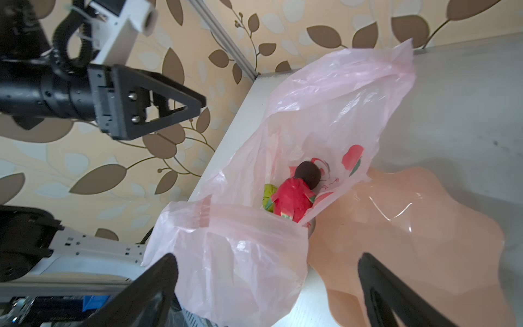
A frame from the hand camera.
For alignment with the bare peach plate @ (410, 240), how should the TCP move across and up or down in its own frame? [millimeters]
243 millimetres right, 160 millimetres down.
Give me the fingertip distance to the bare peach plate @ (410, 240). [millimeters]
331 millimetres.
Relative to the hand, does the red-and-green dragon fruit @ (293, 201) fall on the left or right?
Right.
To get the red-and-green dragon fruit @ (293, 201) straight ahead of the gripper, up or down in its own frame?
Down.
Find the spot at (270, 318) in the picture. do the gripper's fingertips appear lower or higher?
Higher.
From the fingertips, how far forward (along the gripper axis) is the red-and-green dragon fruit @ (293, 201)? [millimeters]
237 millimetres.
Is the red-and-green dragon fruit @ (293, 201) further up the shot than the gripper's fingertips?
Yes.
